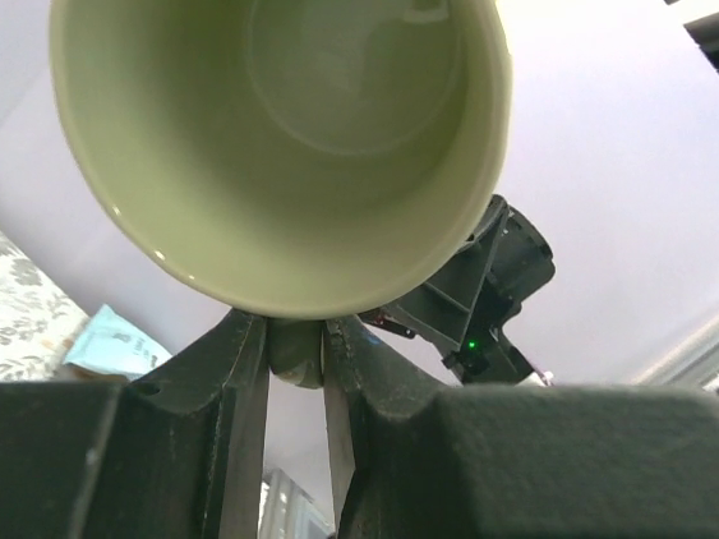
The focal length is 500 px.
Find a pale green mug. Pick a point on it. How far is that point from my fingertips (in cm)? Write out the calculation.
Where the fingertips would meet: at (295, 297), depth ≈ 14.9 cm
Pale green mug: at (282, 95), depth ≈ 14.8 cm
Ahead = object depth - fingertip depth = 14.8 - 14.9 = -0.1 cm
Right of the fingertips ≈ -0.4 cm
Down from the fingertips ≈ -6.0 cm
Distance = sqrt(ahead^2 + right^2 + down^2) = sqrt((-0.1)^2 + (-0.4)^2 + (-6.0)^2) = 6.0 cm
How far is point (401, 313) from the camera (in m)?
0.274
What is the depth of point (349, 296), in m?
0.099
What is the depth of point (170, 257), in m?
0.103
